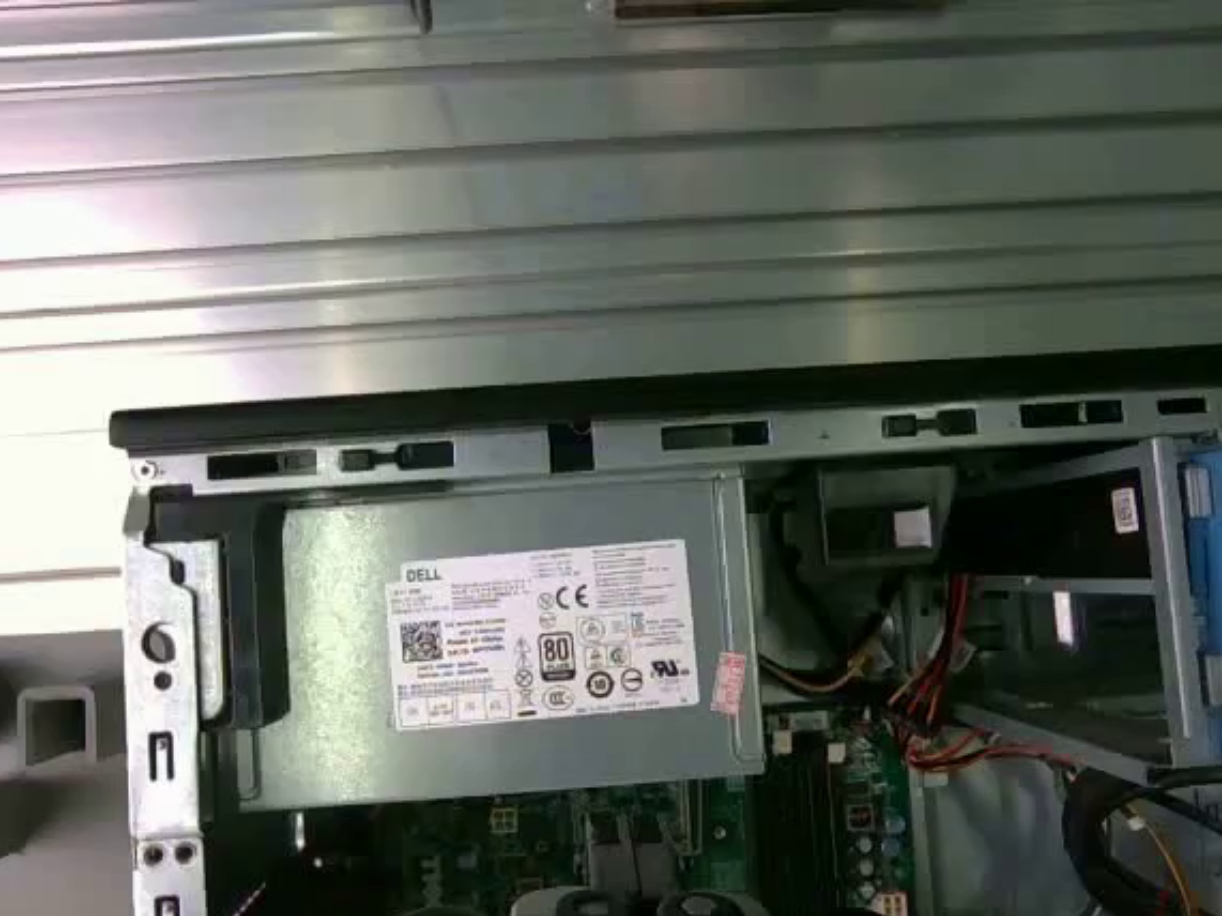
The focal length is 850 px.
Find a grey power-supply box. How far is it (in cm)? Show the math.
Pixel: (533, 636)
Edge pixels: (289, 653), (753, 620)
Span in the image = √((753 − 289)² + (653 − 620)²) = 465 px
Physical span ≈ 11.8 cm
Distance from the camera = focal length × physical span ÷ span in the image = 850 × 11.8 ÷ 465 = 21.6 cm
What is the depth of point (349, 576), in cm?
21.4
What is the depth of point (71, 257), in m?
0.38
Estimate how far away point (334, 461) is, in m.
0.21
